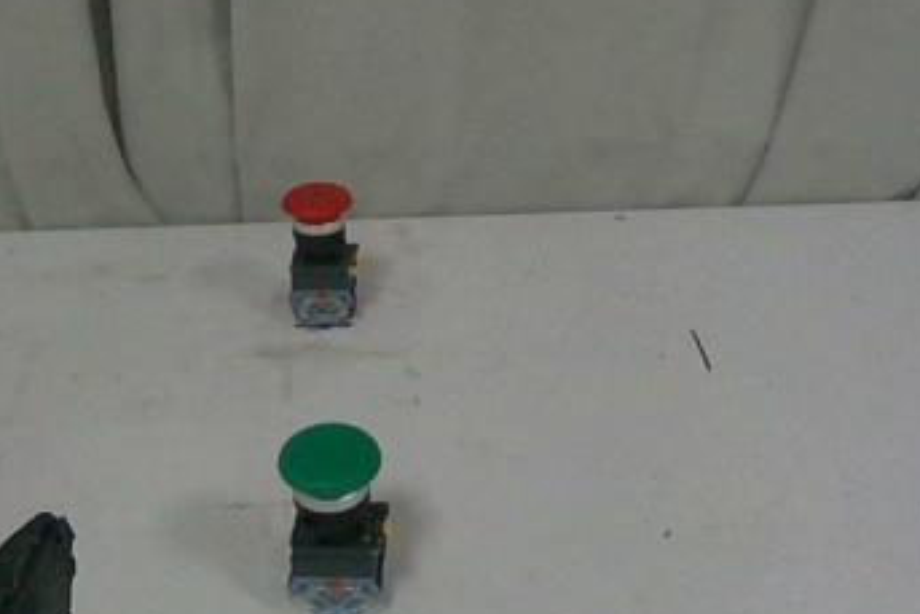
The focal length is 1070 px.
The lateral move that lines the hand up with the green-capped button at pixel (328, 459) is 2.8 centimetres to the left.
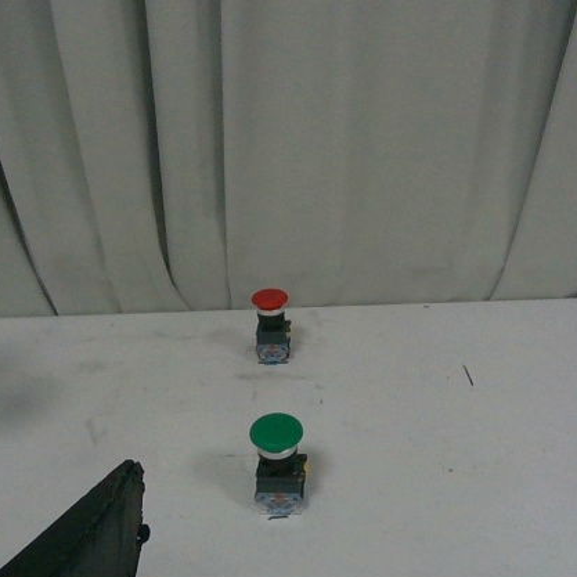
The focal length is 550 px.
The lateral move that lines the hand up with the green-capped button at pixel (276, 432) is 2.8 centimetres to the left.
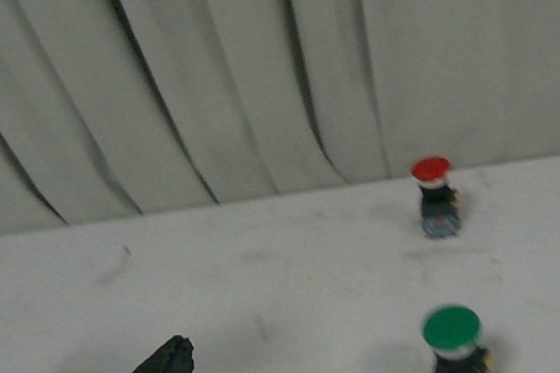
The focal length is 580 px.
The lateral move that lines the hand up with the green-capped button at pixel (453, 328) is 5.1 centimetres to the right.
